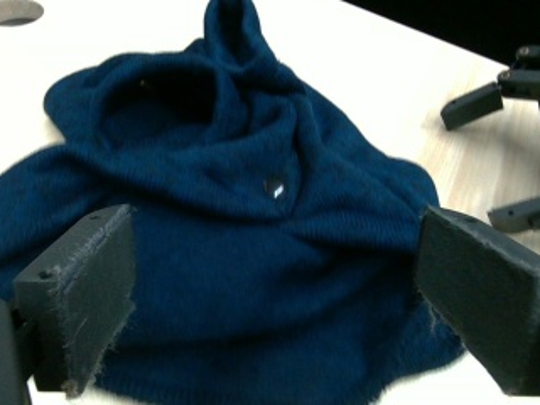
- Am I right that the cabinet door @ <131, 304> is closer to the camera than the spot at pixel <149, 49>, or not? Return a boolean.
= No cabinet door in this image
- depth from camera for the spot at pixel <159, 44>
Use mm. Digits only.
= 305
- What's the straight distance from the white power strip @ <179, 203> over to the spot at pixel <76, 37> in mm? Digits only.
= White power strip not visible
